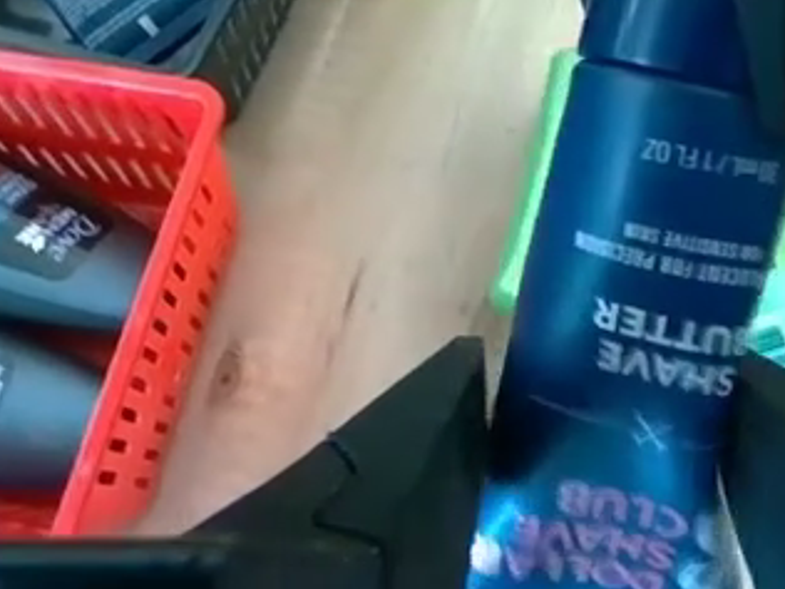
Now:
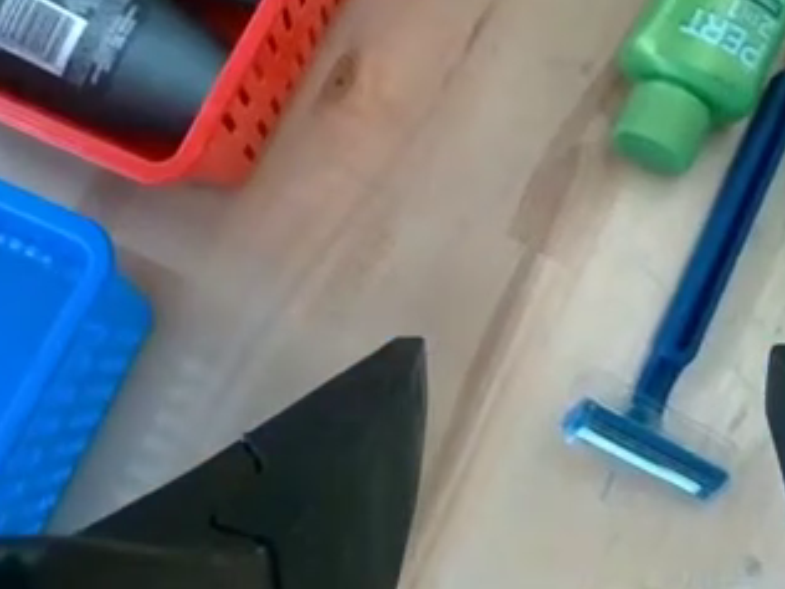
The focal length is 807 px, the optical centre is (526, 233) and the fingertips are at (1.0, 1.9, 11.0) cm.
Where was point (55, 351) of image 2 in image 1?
out of view
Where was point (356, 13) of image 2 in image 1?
[230, 307]
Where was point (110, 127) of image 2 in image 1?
out of view
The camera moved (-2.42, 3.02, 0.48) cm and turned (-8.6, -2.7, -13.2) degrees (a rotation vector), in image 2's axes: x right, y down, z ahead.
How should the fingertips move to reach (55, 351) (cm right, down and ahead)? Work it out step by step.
In image 1: out of view, so can't triangulate
Depth: about 15.2 cm
Right of the camera: about -9.0 cm
Down from the camera: about 2.3 cm
From the fingertips = (right, down, depth) - fingertips = (-9.0, 2.3, 15.2) - (1.0, 1.9, 11.0) = (-10.0, 0.4, 4.2) cm
Between the fingers? no
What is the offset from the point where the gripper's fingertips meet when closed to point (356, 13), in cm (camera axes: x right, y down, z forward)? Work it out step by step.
In image 1: (230, 307)
Lens distortion: small
With the camera's turn undone = (230, 307) rotated by (8.6, 2.7, 13.2) degrees = (276, 122)
Shift in y = 122 - 13 = 109 px
Pixels from centre = 122 - 233 = -111 px
Depth = (focal length * move down - pixels from centre * move ahead) / shift = (807 * 3.02 - (-111) * 0.48) / 109 = (2437.14 - (-53.28)) / 109 = 2490.42 / 109 = 22.8 cm
Right of the camera = (x - centre x) * depth / focal length = (356 - 526) * 22.8 / 807 = -4.8 cm
Down from the camera = (y - centre y) * depth / focal length = (13 - 233) * 22.8 / 807 = -6.2 cm
From the fingertips = (right, down, depth) - fingertips = (-4.8, -6.2, 22.8) - (1.0, 1.9, 11.0) = (-5.8, -8.1, 11.8) cm
Between the fingers? no
